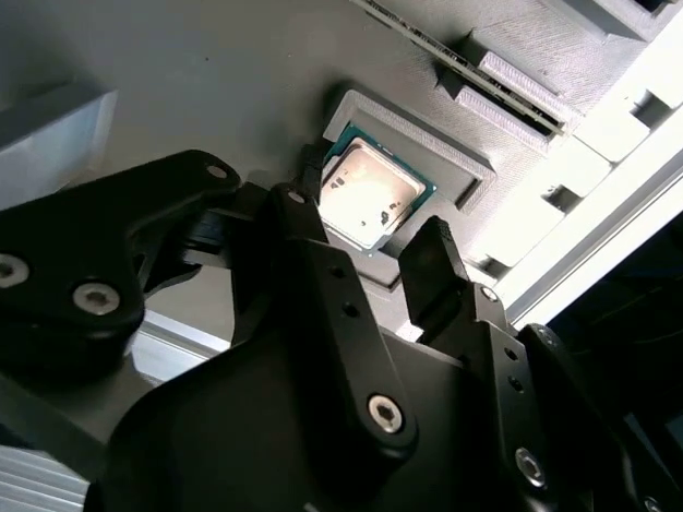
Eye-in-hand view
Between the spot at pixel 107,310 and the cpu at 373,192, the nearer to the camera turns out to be the spot at pixel 107,310.
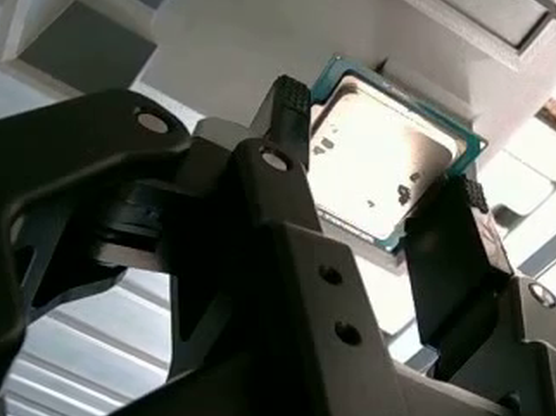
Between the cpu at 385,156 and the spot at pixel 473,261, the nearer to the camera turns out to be the spot at pixel 473,261.
